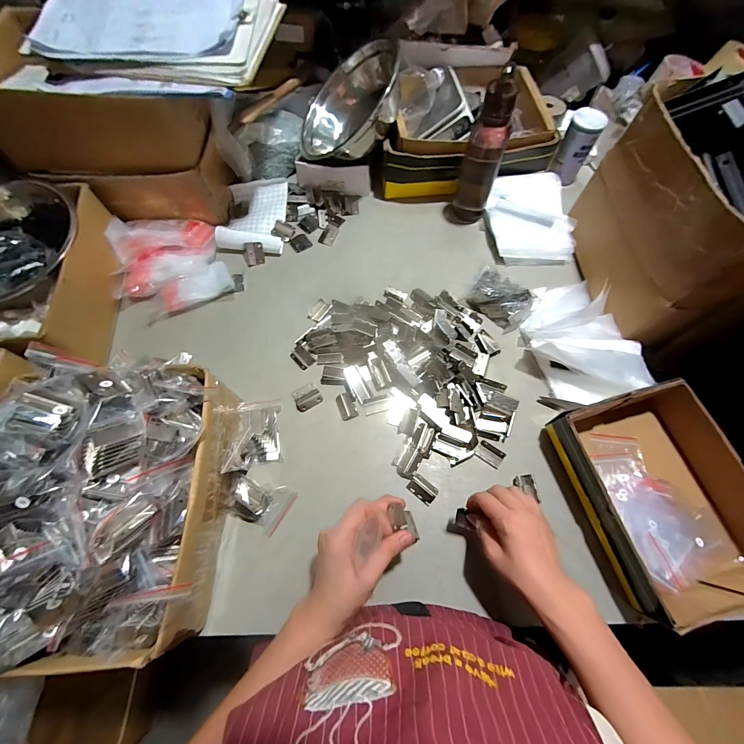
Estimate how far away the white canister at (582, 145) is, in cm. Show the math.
Opposite edges: (604, 113), (562, 186)
Physical size ≈ 17.9 cm
Size in pixels = √((604 - 562)² + (186 - 113)²) = 84 px
Focal length ≈ 340 px
Depth = focal length × physical size / size in pixels = 340 × 17.9 / 84 = 72.5 cm
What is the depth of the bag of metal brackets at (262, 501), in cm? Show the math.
Opposite edges: (231, 476), (289, 510)
Physical size ≈ 9.5 cm
Size in pixels = √((289 - 231)² + (510 - 476)²) = 67 px
Depth = focal length × physical size / size in pixels = 340 × 9.5 / 67 = 48.2 cm
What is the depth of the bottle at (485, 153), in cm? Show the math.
Opposite edges: (513, 64), (460, 224)
Physical size ≈ 30.7 cm
Size in pixels = √((513 - 460)² + (224 - 64)²) = 169 px
Depth = focal length × physical size / size in pixels = 340 × 30.7 / 169 = 61.8 cm
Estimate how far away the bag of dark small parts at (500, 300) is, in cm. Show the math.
Opposite edges: (475, 280), (526, 317)
Physical size ≈ 11.3 cm
Size in pixels = √((526 - 475)² + (317 - 280)²) = 63 px
Depth = focal length × physical size / size in pixels = 340 × 11.3 / 63 = 61.0 cm
